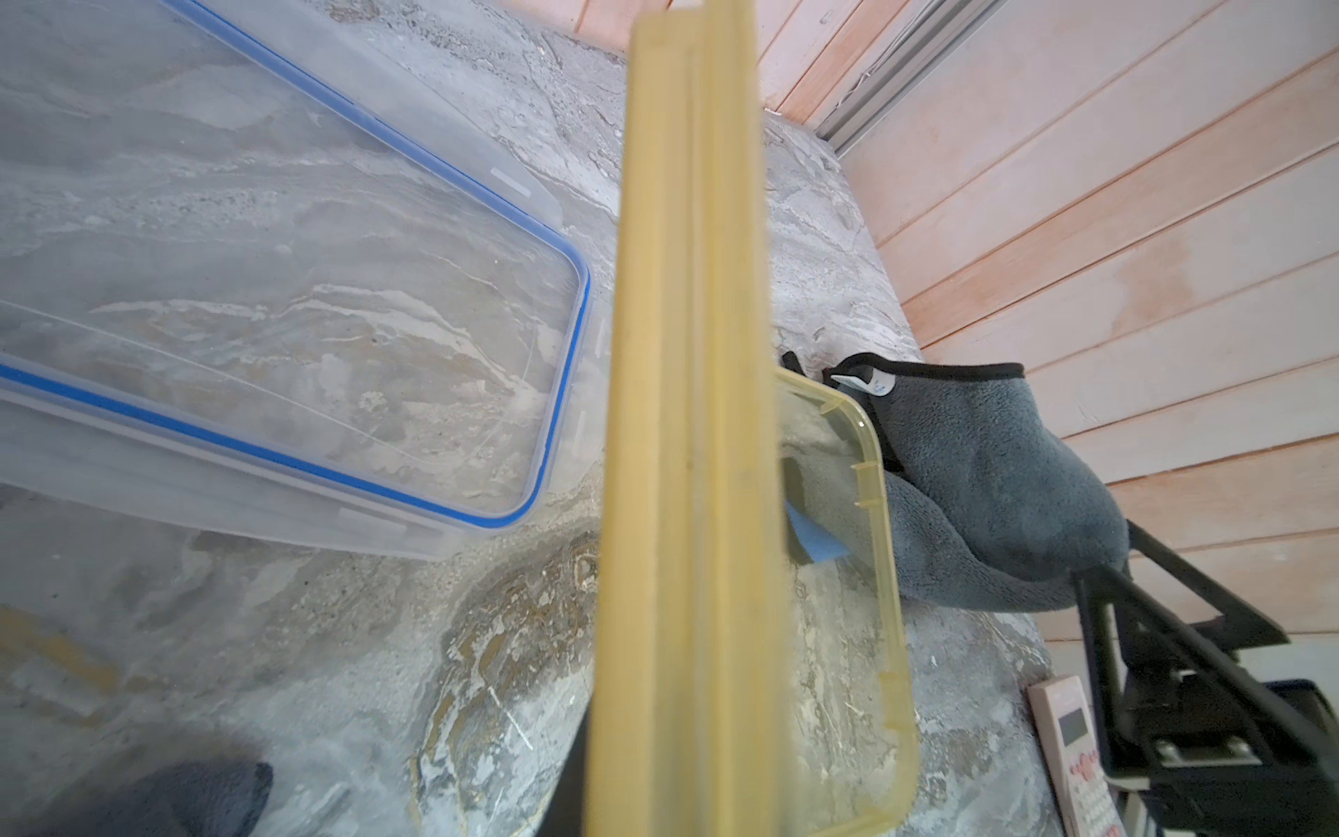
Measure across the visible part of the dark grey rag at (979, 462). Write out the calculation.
Real size ≈ 14.2 cm
Opposite edges: (945, 366), (1032, 610)
Apparent size = √((1032 - 945)² + (610 - 366)²) = 259 px
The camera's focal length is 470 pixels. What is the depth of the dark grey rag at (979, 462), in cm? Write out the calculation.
Depth = focal length · real size / apparent size = 470 · 14.2 / 259 = 25.8 cm
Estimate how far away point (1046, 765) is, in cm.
37.6
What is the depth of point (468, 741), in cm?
16.1
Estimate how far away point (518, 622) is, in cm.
18.2
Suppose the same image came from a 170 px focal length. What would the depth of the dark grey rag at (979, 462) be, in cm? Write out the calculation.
Depth = focal length · real size / apparent size = 170 · 14.2 / 259 = 9.3 cm
